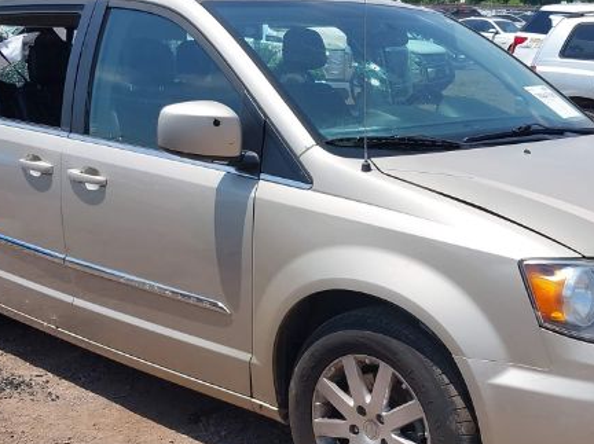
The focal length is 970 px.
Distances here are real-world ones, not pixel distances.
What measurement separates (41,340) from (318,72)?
261cm

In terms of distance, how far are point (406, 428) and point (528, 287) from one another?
67 cm

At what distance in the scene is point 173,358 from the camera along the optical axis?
3.89 metres

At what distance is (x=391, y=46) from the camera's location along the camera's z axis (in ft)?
13.4

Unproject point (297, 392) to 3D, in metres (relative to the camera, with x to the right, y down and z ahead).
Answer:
(0.00, 0.60, 3.38)

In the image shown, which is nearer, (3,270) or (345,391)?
(345,391)

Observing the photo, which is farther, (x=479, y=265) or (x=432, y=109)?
(x=432, y=109)

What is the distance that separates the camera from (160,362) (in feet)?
13.0

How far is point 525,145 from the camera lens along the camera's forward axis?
12.1ft

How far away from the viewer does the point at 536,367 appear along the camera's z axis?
278 cm

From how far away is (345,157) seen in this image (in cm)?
334

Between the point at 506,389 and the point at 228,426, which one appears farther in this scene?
the point at 228,426

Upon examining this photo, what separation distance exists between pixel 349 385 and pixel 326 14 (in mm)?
1651

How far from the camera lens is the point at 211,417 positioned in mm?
4371

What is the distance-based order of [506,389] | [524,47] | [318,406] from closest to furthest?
1. [506,389]
2. [318,406]
3. [524,47]

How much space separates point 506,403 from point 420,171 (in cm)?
86

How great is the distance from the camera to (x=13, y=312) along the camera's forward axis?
4782mm

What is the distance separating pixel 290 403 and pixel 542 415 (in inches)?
39.0

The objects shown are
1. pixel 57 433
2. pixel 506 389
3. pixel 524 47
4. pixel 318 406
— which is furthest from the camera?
pixel 524 47

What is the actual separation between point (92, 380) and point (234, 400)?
4.55 ft

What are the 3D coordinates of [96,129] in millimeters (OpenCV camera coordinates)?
(-832, -382, 4158)

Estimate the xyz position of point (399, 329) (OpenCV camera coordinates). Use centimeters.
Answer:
(32, 34, 304)

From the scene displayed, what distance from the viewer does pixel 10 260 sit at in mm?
4637
